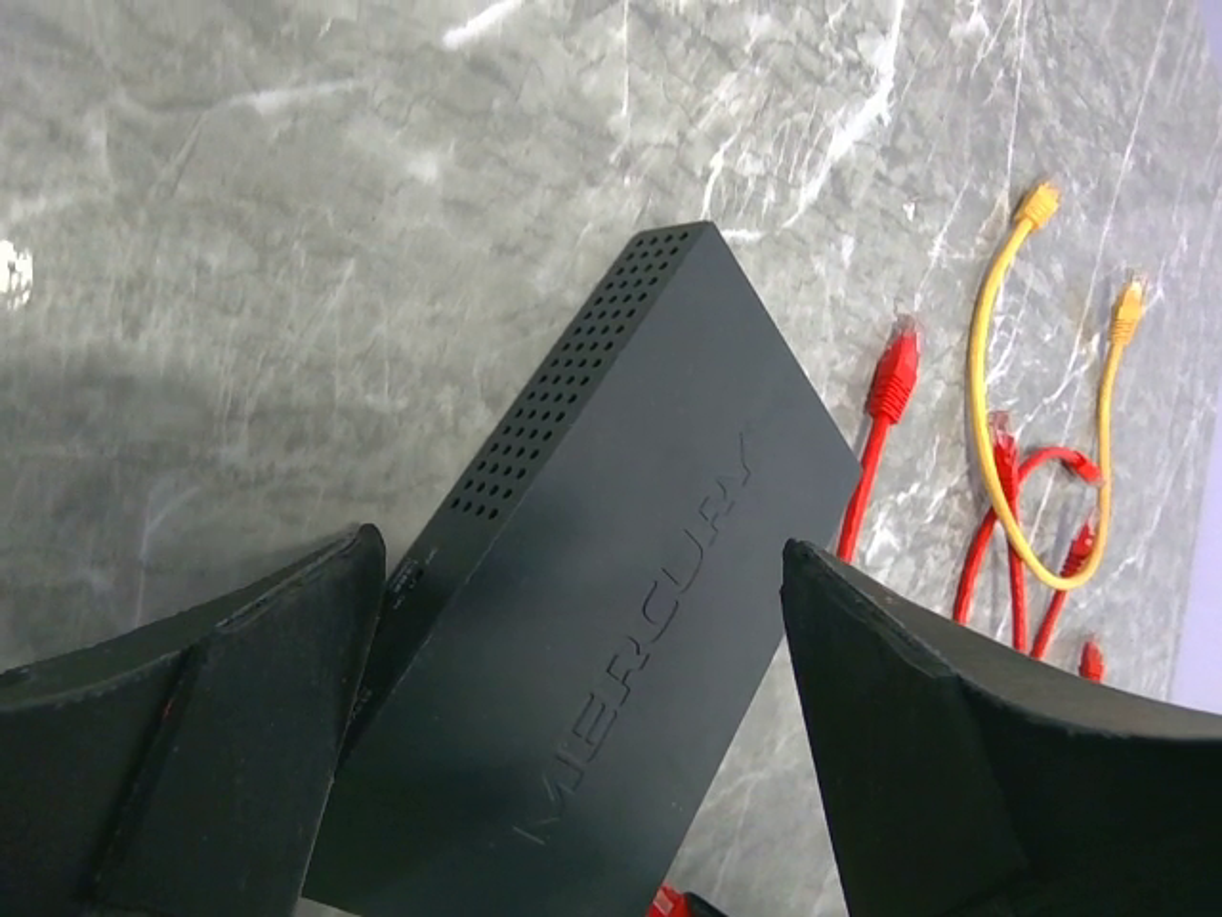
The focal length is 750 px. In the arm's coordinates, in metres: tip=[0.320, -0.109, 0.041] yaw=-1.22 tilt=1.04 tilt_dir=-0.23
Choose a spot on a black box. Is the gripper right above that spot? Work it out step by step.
Black box: pixel (579, 639)
Spot straight below the gripper: (557, 547)
Gap right in the image ≈ 0.006 m
Gap up in the image ≈ -0.020 m
Image right, in the arm's axes = (cos(yaw), sin(yaw)) = (cos(-1.22), sin(-1.22)) = (0.344, -0.939)
Image up, in the arm's axes = (-sin(yaw), cos(yaw)) = (0.939, 0.344)
Move = gap right · image right + gap up · image up = 0.006 · (0.344, -0.939) + (-0.020) · (0.939, 0.344) = (-0.017, -0.013) m
Goal = tip + move = (0.320, -0.109) + (-0.017, -0.013) = (0.303, -0.122) m
Length of the move = √((-0.017)² + (-0.013)²) = 0.021 m
Lined up (within 0.02 m)? 0.021 ≥ 0.02, so no
